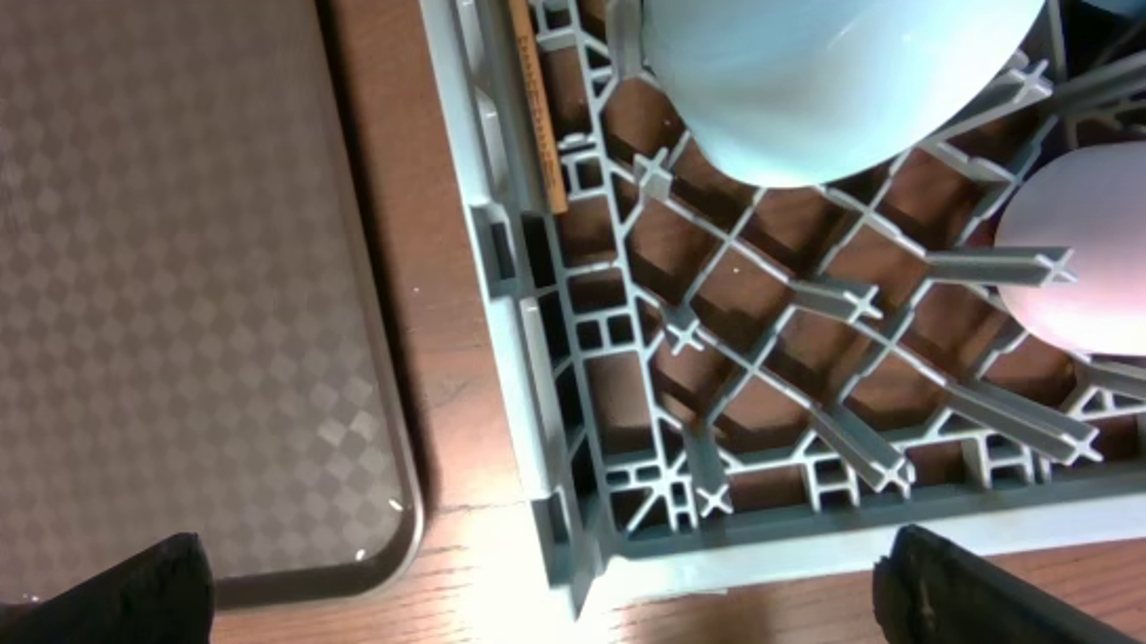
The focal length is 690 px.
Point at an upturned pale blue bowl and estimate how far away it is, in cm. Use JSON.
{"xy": [835, 59], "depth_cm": 17.7}
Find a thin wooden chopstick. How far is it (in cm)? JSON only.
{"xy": [539, 110], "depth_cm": 28.0}
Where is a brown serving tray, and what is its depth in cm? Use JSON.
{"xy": [123, 280], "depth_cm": 34.4}
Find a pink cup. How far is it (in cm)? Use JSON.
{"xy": [1130, 259], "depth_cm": 18.7}
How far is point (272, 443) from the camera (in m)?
0.34
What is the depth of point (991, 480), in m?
0.28
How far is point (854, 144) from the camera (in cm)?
18.9
